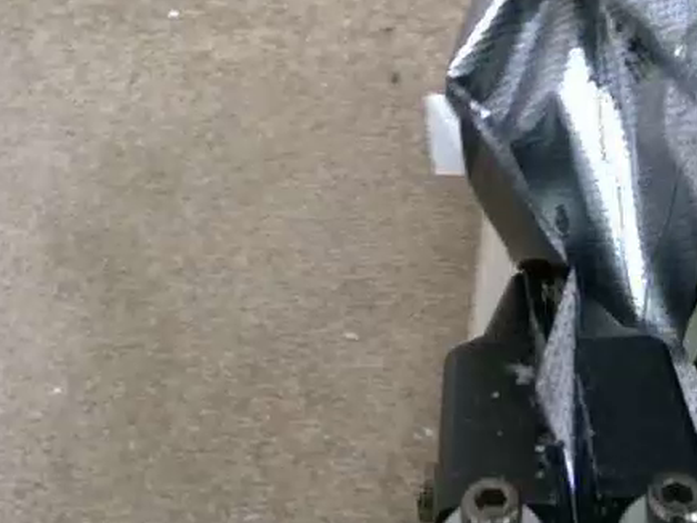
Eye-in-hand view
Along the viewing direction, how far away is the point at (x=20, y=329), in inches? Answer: 17.5 in
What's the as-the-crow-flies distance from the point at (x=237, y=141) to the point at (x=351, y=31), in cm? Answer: 10.2 cm
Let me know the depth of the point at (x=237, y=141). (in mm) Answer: 511 mm
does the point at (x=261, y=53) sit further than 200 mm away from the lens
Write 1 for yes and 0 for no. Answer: 1
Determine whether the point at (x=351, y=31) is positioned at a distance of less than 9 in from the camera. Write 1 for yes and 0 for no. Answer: 0
